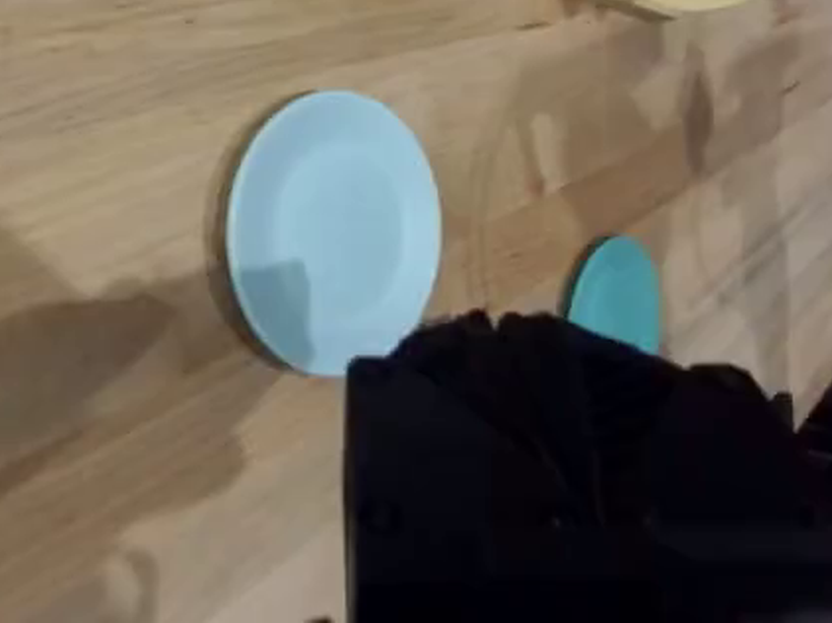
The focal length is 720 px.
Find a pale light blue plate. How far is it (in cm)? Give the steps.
Location: (332, 217)
Edges: (333, 91), (333, 375)
Size in the image = 375 - 91 = 284 px
Real size: about 11.4 cm
Distance from the camera = focal length * real size / size in the image = 720 * 11.4 / 284 = 28.9 cm
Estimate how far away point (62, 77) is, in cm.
22.0
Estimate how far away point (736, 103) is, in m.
0.567
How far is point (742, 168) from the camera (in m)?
0.582
